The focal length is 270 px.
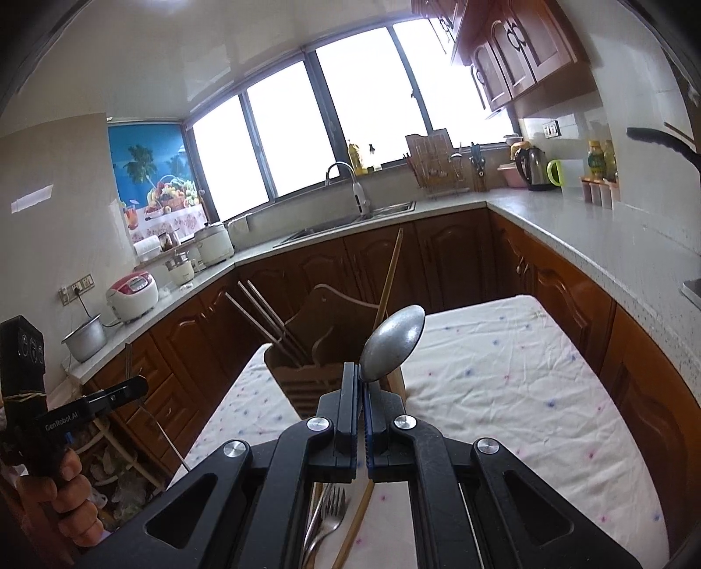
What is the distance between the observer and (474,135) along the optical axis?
1.483 m

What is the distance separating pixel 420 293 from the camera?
134.7cm

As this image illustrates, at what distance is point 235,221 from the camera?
6.445 ft

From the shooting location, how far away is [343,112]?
162.5cm

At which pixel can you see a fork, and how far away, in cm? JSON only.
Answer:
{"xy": [329, 517], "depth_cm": 21.9}

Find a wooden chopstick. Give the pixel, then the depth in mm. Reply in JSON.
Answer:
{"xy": [355, 525], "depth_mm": 203}

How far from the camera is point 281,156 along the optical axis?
6.163 feet

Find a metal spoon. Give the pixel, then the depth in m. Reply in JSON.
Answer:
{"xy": [394, 344], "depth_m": 0.098}

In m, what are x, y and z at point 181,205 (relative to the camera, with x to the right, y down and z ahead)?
(-1.479, -0.798, 1.833)

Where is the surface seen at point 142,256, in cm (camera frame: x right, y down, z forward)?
(-140.5, -28.3, 134.6)

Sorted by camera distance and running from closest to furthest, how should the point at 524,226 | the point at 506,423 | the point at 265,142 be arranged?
1. the point at 506,423
2. the point at 524,226
3. the point at 265,142

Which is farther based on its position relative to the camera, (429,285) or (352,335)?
(429,285)

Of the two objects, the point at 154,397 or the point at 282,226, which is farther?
the point at 282,226

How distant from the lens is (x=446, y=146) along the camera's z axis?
1.337m

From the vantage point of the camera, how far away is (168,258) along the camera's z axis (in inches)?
58.34

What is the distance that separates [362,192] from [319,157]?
1.881ft

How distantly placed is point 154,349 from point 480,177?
187.3 cm

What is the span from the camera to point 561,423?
22.3 centimetres

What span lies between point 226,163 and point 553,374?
8.376 feet

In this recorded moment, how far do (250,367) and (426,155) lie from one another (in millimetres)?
1421
